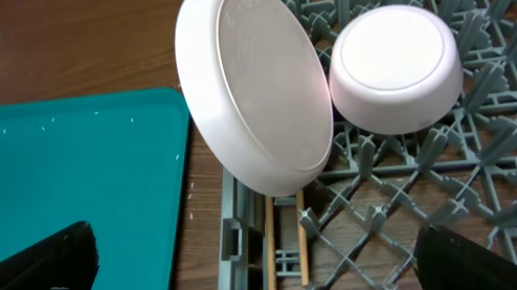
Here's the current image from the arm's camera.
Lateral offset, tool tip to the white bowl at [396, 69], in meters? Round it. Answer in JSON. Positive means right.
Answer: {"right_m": 0.11}
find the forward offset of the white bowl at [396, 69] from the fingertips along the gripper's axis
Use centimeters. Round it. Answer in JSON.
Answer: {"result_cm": 19}
